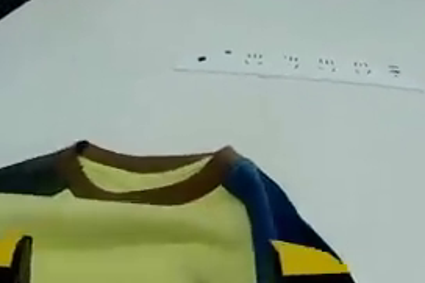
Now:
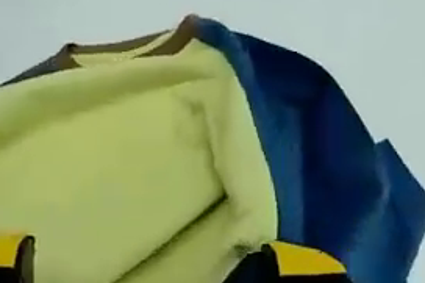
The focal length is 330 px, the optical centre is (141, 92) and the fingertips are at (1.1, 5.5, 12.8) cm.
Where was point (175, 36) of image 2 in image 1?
[201, 175]
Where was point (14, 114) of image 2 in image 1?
[0, 230]
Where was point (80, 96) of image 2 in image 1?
[72, 232]
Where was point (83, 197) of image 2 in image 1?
out of view
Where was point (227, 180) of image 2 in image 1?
out of view
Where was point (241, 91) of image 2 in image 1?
[254, 281]
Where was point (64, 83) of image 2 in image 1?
[51, 213]
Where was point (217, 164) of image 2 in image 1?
out of view
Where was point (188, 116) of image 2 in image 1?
out of view
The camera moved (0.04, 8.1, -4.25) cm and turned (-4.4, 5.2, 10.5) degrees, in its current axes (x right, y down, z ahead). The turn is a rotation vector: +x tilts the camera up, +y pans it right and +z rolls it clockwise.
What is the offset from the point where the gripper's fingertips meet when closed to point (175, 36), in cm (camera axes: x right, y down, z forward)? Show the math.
Match in image 1: (201, 175)
Lens distortion: small
Without the rotation = (201, 175) rotated by (4.4, -5.2, -10.5) degrees = (181, 138)
Parallax in y = 138 − 36 = 102 px
Pixels from centre = 138 − 92 = 46 px
Depth = (focal length × move down − pixels from centre × move ahead) ÷ parallax = (330 × 8.1 − 46 × (-4.25)) ÷ 102 = (2673 − (-195.5)) ÷ 102 = 2868.5 ÷ 102 = 28.1 cm
Right of the camera = (x − centre x) × depth ÷ focal length = (175 − 141) × 28.1 ÷ 330 = 2.9 cm
Down from the camera = (y − centre y) × depth ÷ focal length = (36 − 92) × 28.1 ÷ 330 = -4.8 cm
From the fingertips = (right, down, depth) − fingertips = (2.9, -4.8, 28.1) − (1.1, 5.5, 12.8) = (1.8, -10.3, 15.3) cm
Between the fingers? no
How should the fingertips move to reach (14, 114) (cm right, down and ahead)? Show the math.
Match in image 1: (0, 230)
Lens distortion: too large to triangulate
Estimated depth ≈ 24.0 cm
Right of the camera ≈ -9.7 cm
Down from the camera ≈ 1.7 cm
From the fingertips = (right, down, depth) − fingertips = (-9.7, 1.7, 24.0) − (1.1, 5.5, 12.8) = (-10.8, -3.8, 11.2) cm
Between the fingers? no
